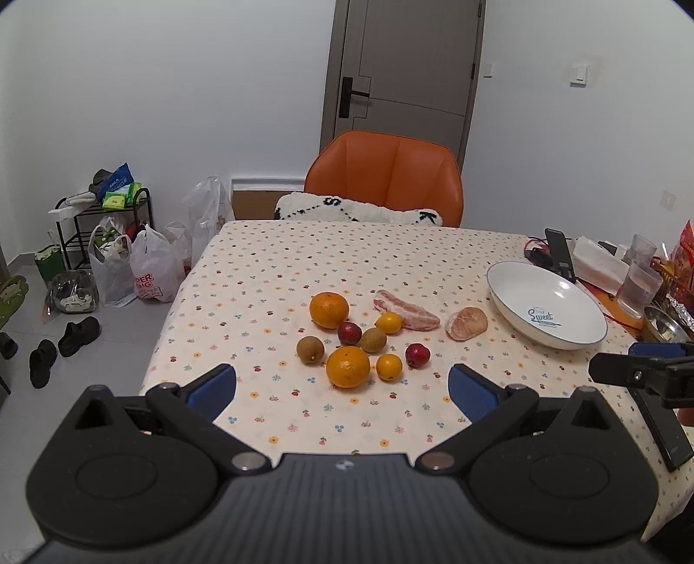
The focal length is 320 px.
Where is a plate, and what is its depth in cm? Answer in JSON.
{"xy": [550, 310], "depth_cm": 42.5}
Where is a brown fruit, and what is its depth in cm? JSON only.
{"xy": [309, 349], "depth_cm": 29.9}
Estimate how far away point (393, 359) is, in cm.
29.7
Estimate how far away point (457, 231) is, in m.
0.677
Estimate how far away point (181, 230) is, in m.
1.514
